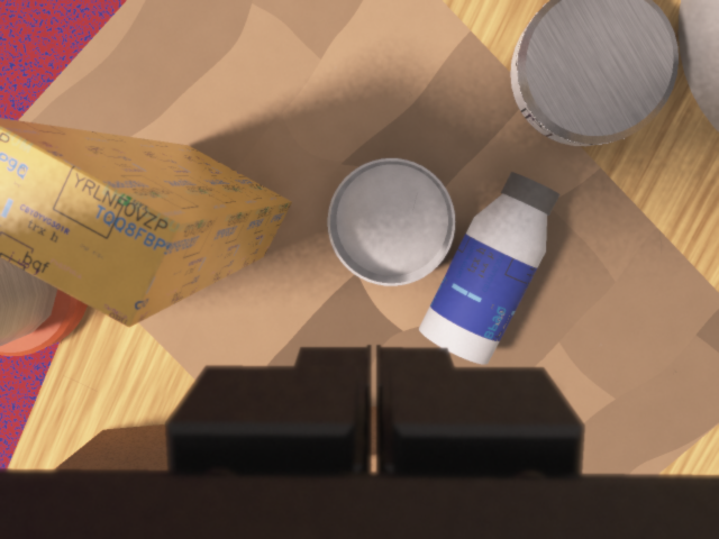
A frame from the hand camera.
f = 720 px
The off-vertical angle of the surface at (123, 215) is 90°.
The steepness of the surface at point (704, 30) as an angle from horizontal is 87°.
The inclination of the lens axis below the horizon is 82°.
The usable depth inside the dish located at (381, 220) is 2.0 centimeters.
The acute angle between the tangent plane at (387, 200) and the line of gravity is 90°.
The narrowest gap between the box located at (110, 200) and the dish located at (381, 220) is 2.6 centimeters.
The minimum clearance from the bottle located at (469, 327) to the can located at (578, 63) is 2.8 centimeters.
